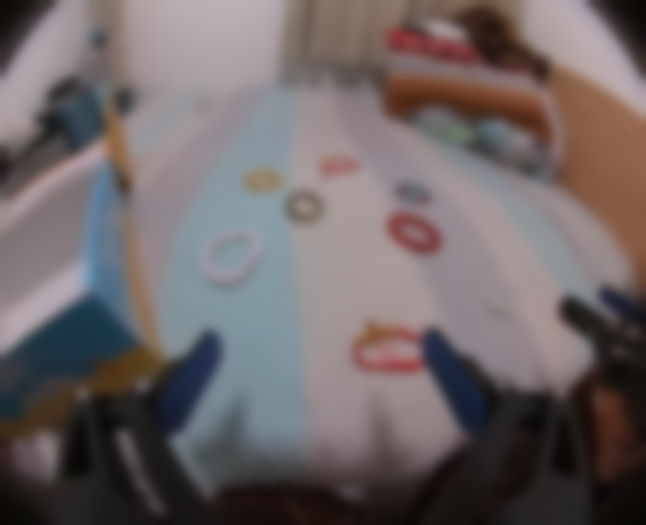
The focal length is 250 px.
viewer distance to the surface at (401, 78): 26.4 in.
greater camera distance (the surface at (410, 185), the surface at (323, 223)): The surface at (410, 185).
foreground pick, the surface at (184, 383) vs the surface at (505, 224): The surface at (184, 383).
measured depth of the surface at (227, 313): 8.7 in.
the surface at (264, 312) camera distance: 8.9 in.
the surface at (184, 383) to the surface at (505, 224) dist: 20.8 in.
